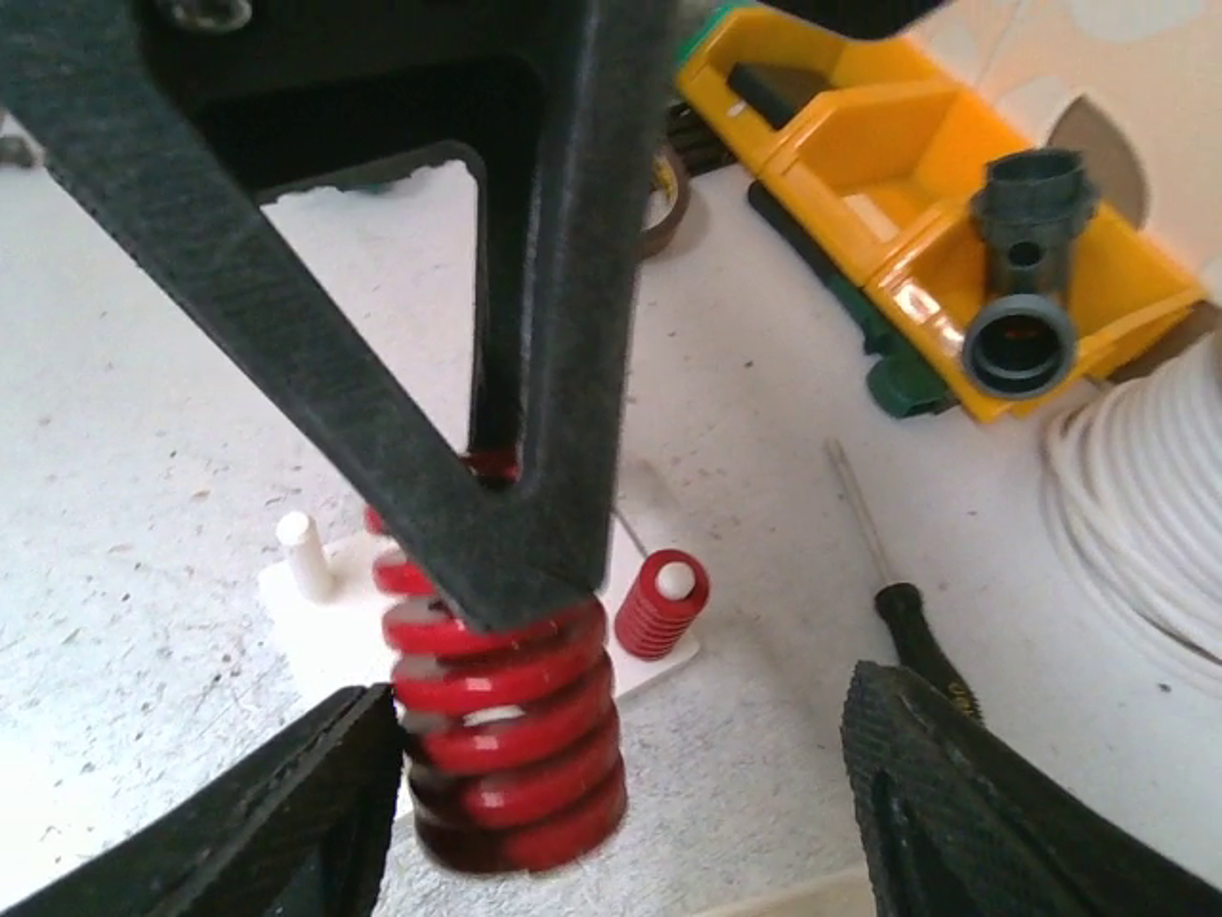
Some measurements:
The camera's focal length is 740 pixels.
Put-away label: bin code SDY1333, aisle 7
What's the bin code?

SDY1333

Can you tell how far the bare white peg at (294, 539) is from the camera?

267 millimeters

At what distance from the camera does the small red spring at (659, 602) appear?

291 millimeters

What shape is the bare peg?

It is a thin cylinder.

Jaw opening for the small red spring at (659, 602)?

27 millimeters

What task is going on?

Red springs seem to be being placed on or taken off white pegs.

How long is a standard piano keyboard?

About 1.2 metres

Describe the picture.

A black gripper is close to a red coil above a white pegged base, with a screwdriver, yellow bins and a white coil of cable or tubing on a speckled white surface.

